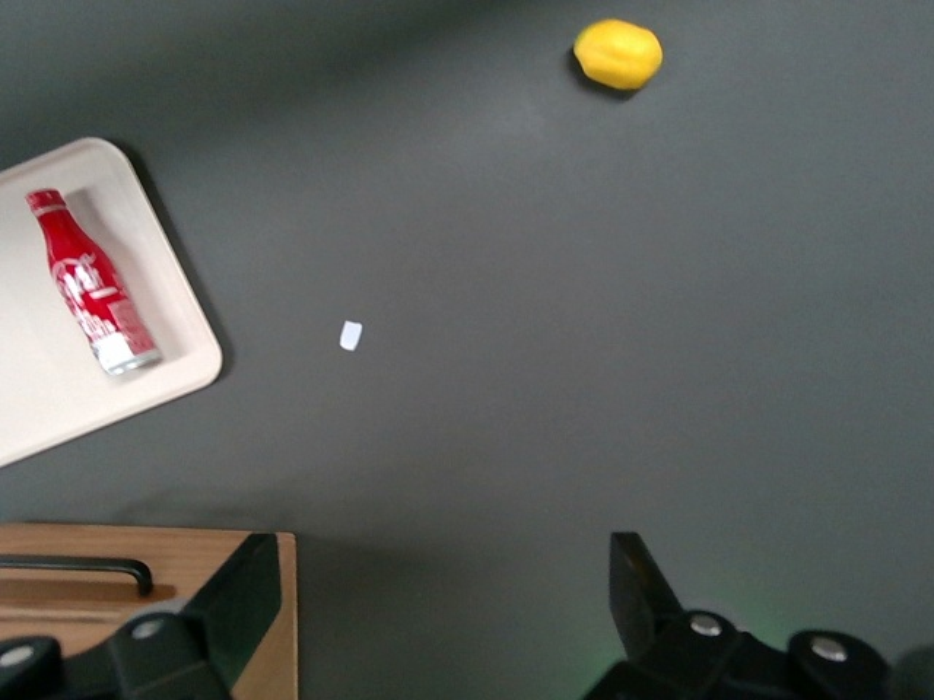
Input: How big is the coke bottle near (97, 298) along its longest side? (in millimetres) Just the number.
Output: 193
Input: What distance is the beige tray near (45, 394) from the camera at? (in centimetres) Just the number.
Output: 60.1
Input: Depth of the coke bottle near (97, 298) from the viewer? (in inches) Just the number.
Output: 21.5
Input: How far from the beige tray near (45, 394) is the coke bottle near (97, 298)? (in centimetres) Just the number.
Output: 14.6
